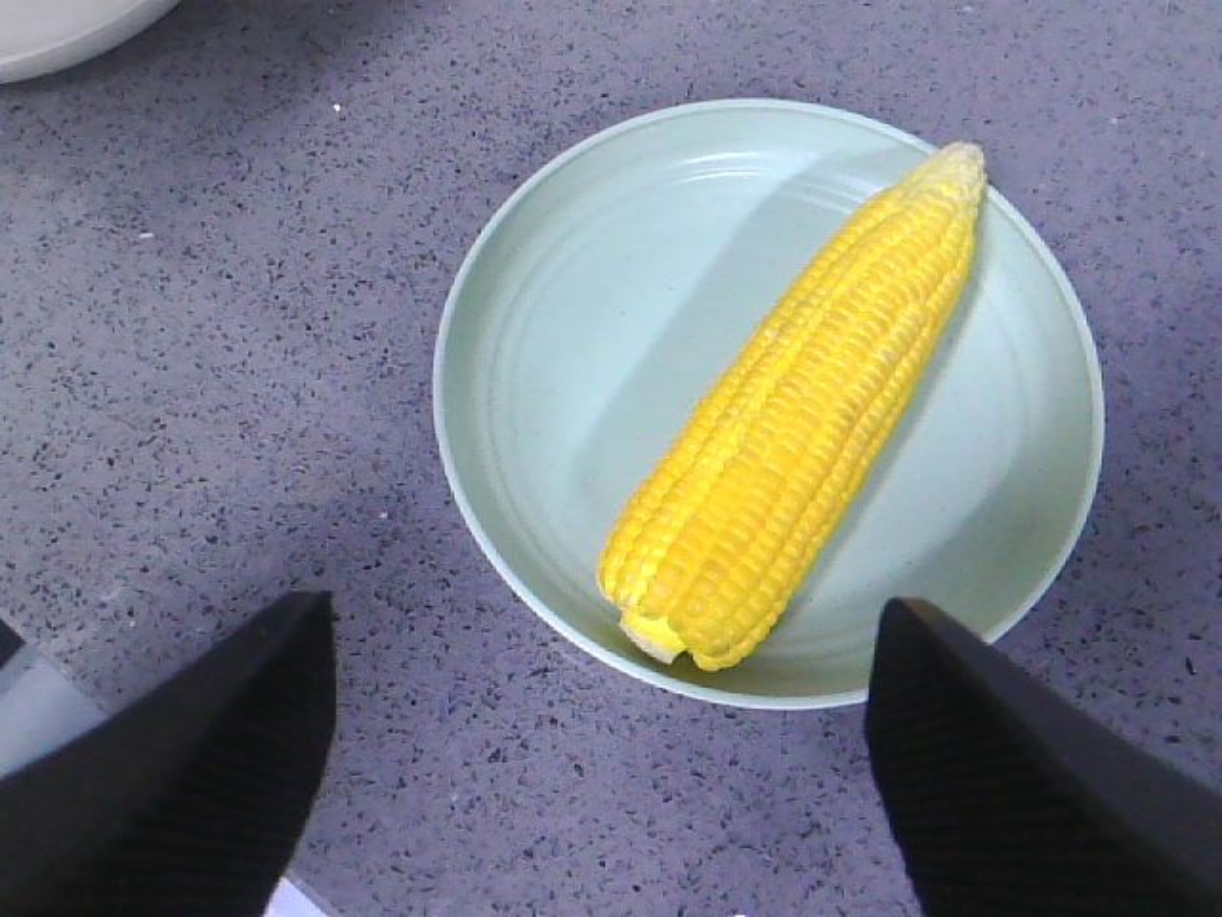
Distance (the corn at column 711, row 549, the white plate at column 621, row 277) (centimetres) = 11.3
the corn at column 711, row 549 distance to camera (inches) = 9.5
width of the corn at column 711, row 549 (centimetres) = 4.6
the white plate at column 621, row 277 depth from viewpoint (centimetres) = 31.6
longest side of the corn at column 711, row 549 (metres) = 0.184
